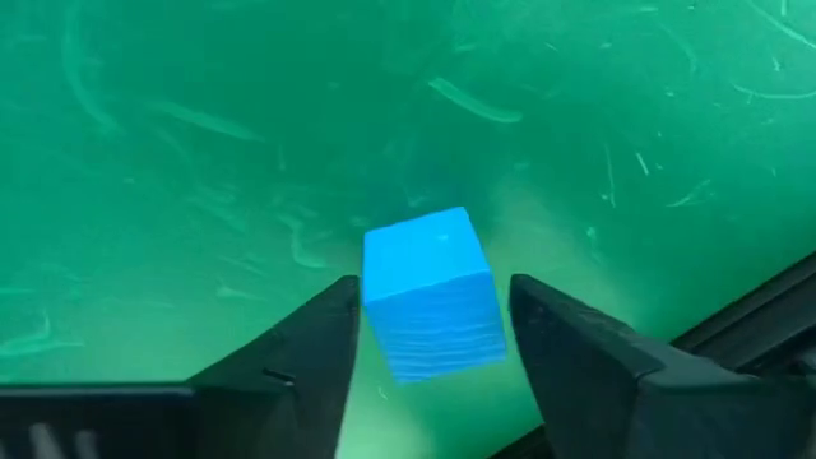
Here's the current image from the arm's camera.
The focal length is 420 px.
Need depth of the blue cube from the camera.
9.9 cm.
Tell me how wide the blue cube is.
3.2 cm.
